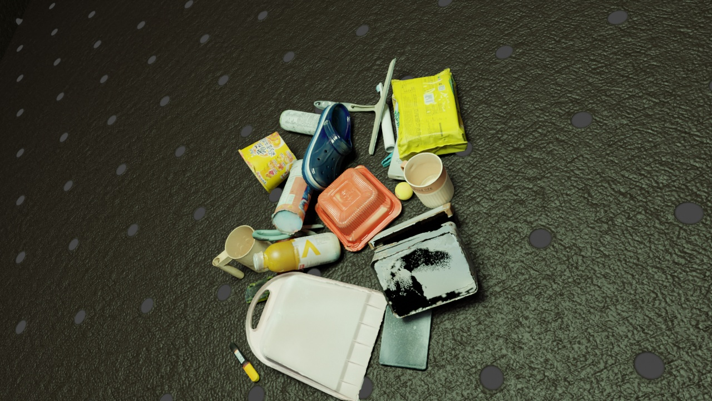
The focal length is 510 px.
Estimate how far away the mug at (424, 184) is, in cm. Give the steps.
Edges: (416, 154), (441, 205)
Actual size: about 12.2 cm
Size in pixels = sqrt((441 - 416)^2 + (205 - 154)^2) = 57 px
Depth = focal length * actual size / size in pixels = 510 * 12.2 / 57 = 109.2 cm
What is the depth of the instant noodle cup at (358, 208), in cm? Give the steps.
Edges: (331, 230), (382, 183)
Actual size: about 16.0 cm
Size in pixels = sqrt((382 - 331)^2 + (230 - 183)^2) = 69 px
Depth = focal length * actual size / size in pixels = 510 * 16.0 / 69 = 118.3 cm
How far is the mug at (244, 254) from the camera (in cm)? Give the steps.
Edges: (252, 227), (224, 271)
Actual size: about 12.4 cm
Size in pixels = sqrt((252 - 224)^2 + (271 - 227)^2) = 52 px
Depth = focal length * actual size / size in pixels = 510 * 12.4 / 52 = 121.6 cm
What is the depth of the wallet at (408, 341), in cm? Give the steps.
Edges: (427, 310), (421, 370)
Actual size: about 11.8 cm
Size in pixels = sqrt((427 - 421)^2 + (370 - 310)^2) = 60 px
Depth = focal length * actual size / size in pixels = 510 * 11.8 / 60 = 100.3 cm
